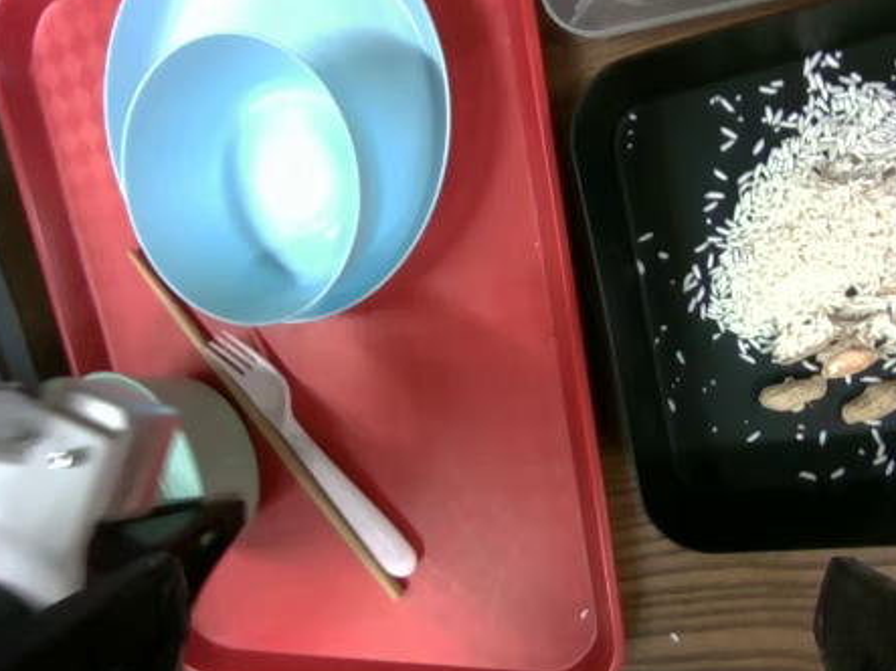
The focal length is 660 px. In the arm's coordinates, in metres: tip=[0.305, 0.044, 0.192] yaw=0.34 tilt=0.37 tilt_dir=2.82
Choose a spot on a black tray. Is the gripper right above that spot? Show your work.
Black tray: at (731, 502)
Where the gripper would land: (636, 341)
Offset right in the picture ≈ 0.043 m
Offset up in the picture ≈ -0.070 m
Picture right, in the arm's axes = (cos(yaw), sin(yaw)) = (cos(0.34), sin(0.34)) = (0.943, 0.333)
Picture up, in the arm's axes = (-sin(yaw), cos(yaw)) = (-0.333, 0.943)
Move = offset right × picture right + offset up × picture up = 0.043 × (0.943, 0.333) + (-0.070) × (-0.333, 0.943) = (0.064, -0.052) m
Target = tip + move = (0.305, 0.044) + (0.064, -0.052) = (0.369, -0.008) m
Length of the move = √(0.064² + (-0.052)²) = 0.082 m
Lined up (within 0.02 m)? 0.082 ≥ 0.02, so no
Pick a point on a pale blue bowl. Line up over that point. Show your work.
Pale blue bowl: at (239, 168)
Where the gripper would land: (636, 341)
Offset right in the picture ≈ -0.197 m
Offset up in the picture ≈ 0.073 m
Picture right, in the arm's axes = (cos(yaw), sin(yaw)) = (cos(0.34), sin(0.34)) = (0.943, 0.333)
Picture up, in the arm's axes = (-sin(yaw), cos(yaw)) = (-0.333, 0.943)
Move = offset right × picture right + offset up × picture up = -0.197 × (0.943, 0.333) + 0.073 × (-0.333, 0.943) = (-0.210, 0.003) m
Target = tip + move = (0.305, 0.044) + (-0.210, 0.003) = (0.095, 0.047) m
Length of the move = √((-0.210)² + 0.003²) = 0.210 m
Lined up before moving (within 0.02 m)? 0.210 ≥ 0.02, so no
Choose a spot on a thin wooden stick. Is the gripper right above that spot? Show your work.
Thin wooden stick: at (379, 572)
Where the gripper would land: (636, 341)
Offset right in the picture ≈ -0.130 m
Offset up in the picture ≈ -0.136 m
Picture right, in the arm's axes = (cos(yaw), sin(yaw)) = (cos(0.34), sin(0.34)) = (0.943, 0.333)
Picture up, in the arm's axes = (-sin(yaw), cos(yaw)) = (-0.333, 0.943)
Move = offset right × picture right + offset up × picture up = -0.130 × (0.943, 0.333) + (-0.136) × (-0.333, 0.943) = (-0.077, -0.172) m
Target = tip + move = (0.305, 0.044) + (-0.077, -0.172) = (0.228, -0.128) m
Length of the move = √((-0.077)² + (-0.172)²) = 0.188 m
Lined up (within 0.02 m)? 0.188 ≥ 0.02, so no
